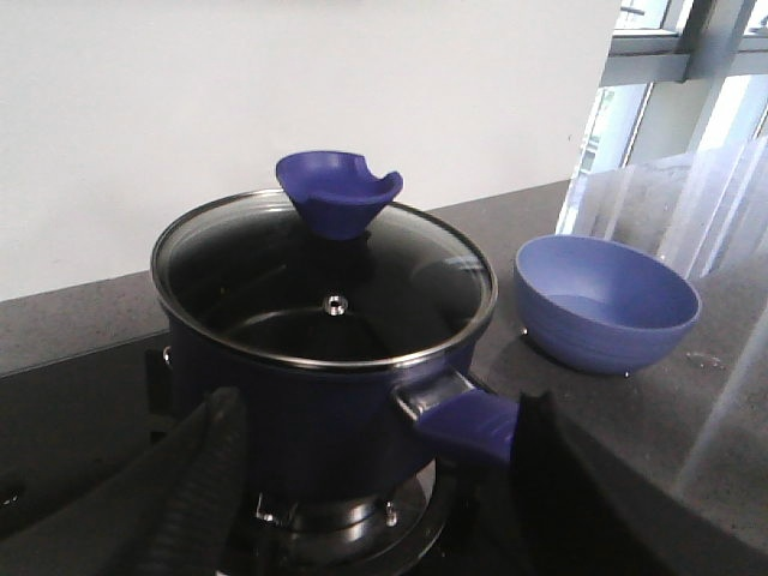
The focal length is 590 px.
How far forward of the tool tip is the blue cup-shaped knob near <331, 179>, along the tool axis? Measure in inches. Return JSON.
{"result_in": 7}

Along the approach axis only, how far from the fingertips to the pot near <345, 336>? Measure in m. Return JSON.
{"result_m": 0.12}

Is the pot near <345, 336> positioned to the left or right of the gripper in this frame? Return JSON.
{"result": "left"}

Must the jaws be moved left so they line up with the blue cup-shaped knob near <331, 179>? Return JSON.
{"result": true}

